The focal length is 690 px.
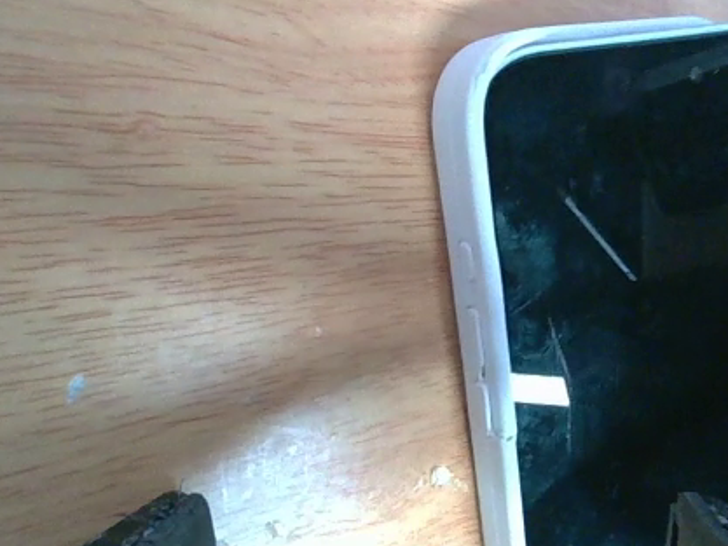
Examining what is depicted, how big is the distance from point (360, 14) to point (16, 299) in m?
0.062

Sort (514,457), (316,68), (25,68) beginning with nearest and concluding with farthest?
1. (25,68)
2. (316,68)
3. (514,457)

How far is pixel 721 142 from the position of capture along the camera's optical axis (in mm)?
125

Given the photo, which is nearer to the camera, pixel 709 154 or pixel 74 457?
pixel 74 457

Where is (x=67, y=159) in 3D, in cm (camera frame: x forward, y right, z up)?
(8.5, -3.5, 1.3)

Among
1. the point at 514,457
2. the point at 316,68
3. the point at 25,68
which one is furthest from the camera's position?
the point at 514,457

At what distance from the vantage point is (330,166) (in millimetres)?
106

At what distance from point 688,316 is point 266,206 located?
0.085m

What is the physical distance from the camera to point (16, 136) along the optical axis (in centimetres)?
8.2

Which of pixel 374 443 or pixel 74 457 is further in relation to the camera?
pixel 374 443

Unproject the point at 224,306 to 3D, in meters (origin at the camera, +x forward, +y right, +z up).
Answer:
(0.099, -0.019, -0.005)

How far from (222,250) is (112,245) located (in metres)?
0.015

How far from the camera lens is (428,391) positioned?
0.124 m

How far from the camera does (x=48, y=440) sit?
8.8 cm

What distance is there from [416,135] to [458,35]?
0.019m

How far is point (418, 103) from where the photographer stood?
0.375 feet

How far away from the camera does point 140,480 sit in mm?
95

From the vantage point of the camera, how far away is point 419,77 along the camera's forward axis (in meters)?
0.113

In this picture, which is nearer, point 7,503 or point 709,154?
point 7,503

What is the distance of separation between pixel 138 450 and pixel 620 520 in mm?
95

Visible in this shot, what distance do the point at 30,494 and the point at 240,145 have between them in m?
0.052

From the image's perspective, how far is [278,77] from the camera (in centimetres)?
9.9

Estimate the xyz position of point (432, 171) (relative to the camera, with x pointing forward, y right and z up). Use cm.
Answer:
(11.8, 1.2, 1.7)
